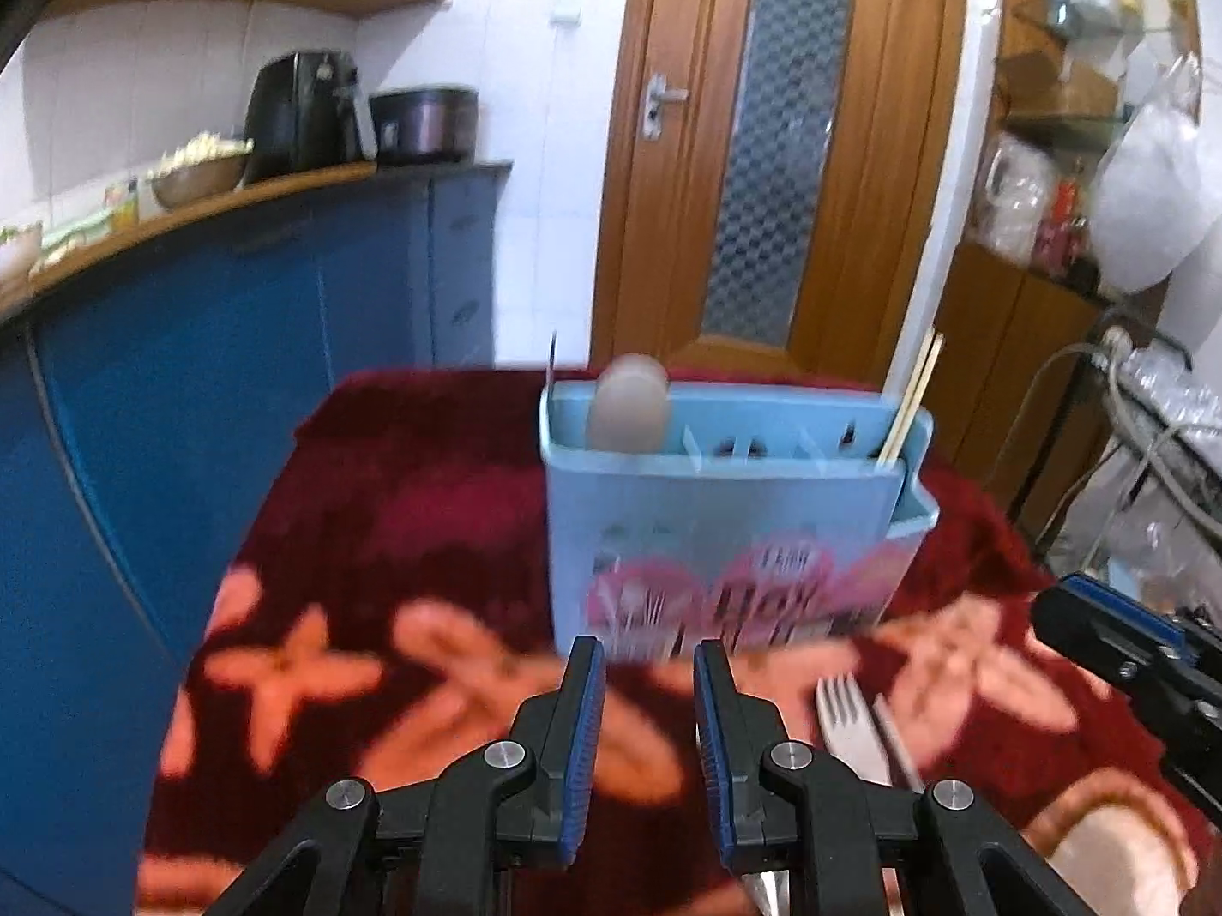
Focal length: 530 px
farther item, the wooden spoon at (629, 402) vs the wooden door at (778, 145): The wooden door
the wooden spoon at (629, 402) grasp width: 2.6 cm
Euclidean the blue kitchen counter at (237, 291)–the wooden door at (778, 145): 123.1 cm
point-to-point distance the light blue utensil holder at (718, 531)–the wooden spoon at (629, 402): 6.5 cm
